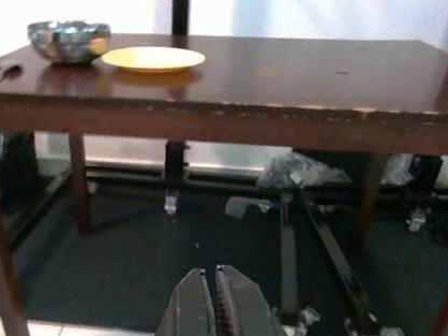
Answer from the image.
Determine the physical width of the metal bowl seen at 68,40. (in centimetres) 7.5 cm
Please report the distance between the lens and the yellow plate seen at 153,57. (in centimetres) 85.3 cm
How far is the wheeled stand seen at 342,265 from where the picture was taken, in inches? 46.4 in
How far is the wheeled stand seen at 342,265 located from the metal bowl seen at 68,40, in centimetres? 89.0 cm
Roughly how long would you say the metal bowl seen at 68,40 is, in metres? 0.145 m
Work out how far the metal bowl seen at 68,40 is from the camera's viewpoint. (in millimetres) 794 mm
